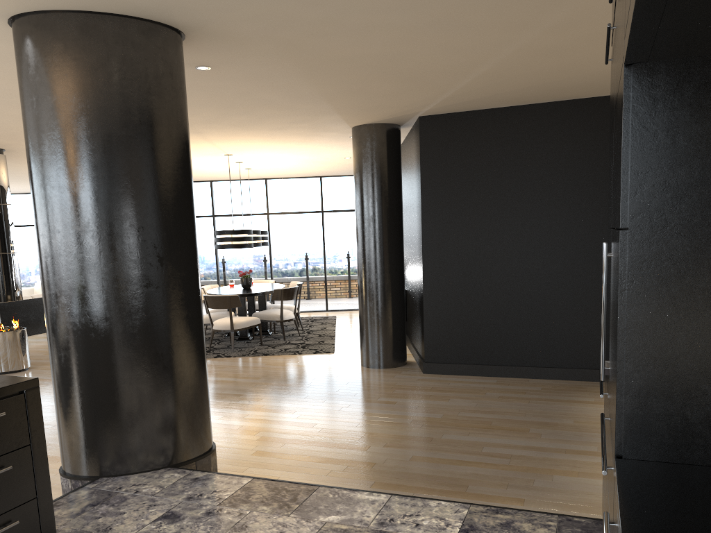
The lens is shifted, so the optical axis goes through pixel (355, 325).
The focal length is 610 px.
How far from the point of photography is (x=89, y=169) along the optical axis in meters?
3.27

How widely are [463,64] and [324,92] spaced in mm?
1259

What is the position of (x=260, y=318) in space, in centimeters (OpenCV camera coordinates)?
(-144, -11, 925)

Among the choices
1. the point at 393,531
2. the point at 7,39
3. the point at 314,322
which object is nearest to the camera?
the point at 393,531

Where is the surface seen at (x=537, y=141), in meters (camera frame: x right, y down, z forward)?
(1.77, -1.80, 5.99)

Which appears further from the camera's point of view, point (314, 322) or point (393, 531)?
point (314, 322)

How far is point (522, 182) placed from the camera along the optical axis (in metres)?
6.09

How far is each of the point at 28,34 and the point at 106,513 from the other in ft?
8.18

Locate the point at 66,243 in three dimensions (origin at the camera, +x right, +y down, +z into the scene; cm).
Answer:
(-157, -44, 332)

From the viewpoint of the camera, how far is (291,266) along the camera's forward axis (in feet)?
41.2

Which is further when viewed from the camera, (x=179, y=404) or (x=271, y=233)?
(x=271, y=233)

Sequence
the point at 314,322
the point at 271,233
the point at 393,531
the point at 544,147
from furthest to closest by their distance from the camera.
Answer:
the point at 271,233 → the point at 314,322 → the point at 544,147 → the point at 393,531

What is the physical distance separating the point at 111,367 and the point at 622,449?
9.39 feet

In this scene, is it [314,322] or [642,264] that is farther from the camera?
[314,322]

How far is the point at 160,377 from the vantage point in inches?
140

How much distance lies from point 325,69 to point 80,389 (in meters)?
2.77

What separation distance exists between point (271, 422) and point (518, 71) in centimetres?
343

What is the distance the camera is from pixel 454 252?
644cm

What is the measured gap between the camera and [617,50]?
164cm

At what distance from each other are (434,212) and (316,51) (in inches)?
108

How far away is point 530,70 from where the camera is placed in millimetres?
4707

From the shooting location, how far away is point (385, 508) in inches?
117

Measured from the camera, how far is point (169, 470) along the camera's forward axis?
11.7 feet
